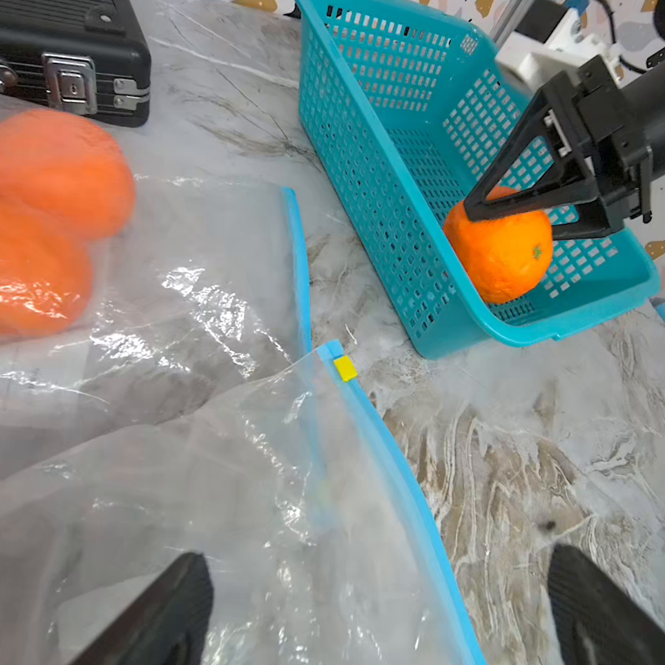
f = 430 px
<question>To keep clear of the orange at column 55, row 165, which way should the gripper head, right or left, from the camera's view?</question>
<answer>Right</answer>
<question>Within the frame, could more equal-width items be lined up side by side to the right of the orange at column 55, row 165 than to its left?</question>
<answer>Yes</answer>
